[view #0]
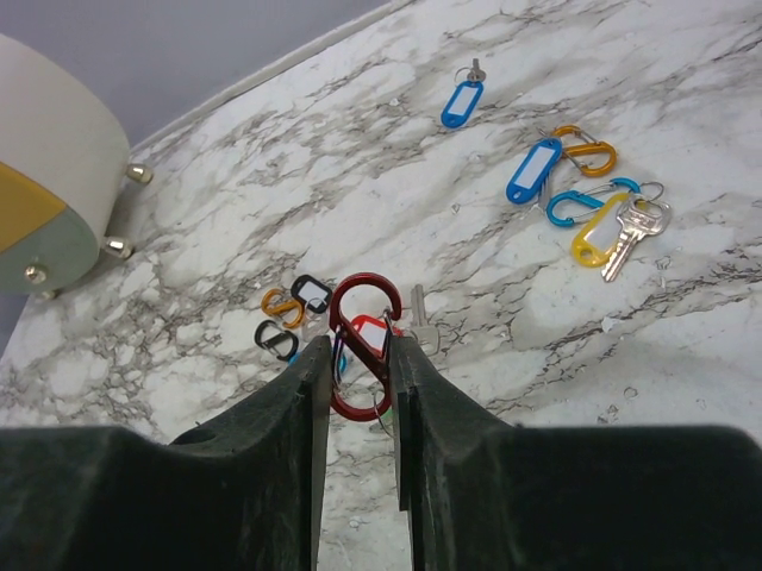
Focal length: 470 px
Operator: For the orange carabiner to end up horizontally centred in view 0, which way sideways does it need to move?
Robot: Left
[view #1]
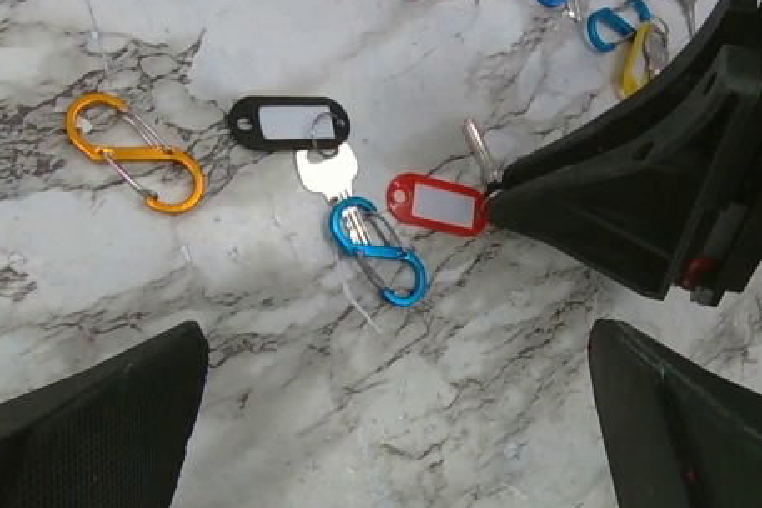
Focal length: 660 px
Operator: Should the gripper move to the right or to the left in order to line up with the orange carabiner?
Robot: Left
